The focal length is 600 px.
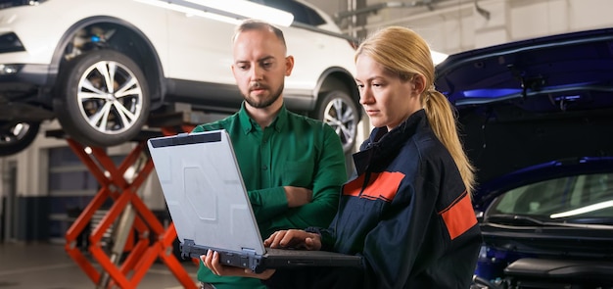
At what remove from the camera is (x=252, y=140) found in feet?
5.26

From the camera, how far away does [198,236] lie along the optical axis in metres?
1.33

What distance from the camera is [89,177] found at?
13.0m

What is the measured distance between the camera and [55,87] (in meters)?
4.10

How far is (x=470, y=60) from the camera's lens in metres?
2.54

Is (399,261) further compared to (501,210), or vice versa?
(501,210)

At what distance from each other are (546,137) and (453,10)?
626 centimetres

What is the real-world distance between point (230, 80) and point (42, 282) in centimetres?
499

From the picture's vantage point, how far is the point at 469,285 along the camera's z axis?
1.26m

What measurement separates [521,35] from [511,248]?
627cm

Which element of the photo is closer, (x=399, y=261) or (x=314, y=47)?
(x=399, y=261)

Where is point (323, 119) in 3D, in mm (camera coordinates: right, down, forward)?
(162, -240, 5691)

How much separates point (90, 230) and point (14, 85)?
7323mm

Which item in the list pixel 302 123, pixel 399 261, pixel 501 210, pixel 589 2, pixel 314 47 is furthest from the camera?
pixel 589 2

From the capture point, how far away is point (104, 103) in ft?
14.0

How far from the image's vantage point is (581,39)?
7.34 feet

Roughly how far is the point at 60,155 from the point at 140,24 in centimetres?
1053

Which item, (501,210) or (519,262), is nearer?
(519,262)

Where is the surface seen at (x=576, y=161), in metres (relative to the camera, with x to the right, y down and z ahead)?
(1.29, 0.08, 2.89)

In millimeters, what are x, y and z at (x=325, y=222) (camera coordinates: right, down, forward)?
(49, 201, 1546)

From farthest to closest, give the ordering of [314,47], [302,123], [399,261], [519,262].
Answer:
[314,47]
[519,262]
[302,123]
[399,261]

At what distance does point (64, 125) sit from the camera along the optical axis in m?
4.14

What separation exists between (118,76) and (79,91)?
0.35 metres
